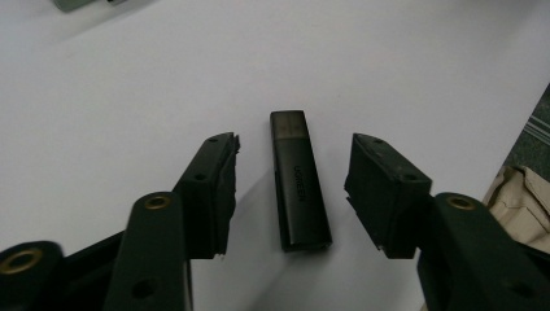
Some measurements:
the dark USB stick at pixel <302, 213> est. width: 16 mm
range to the dark USB stick at pixel <302, 213>: 105 mm
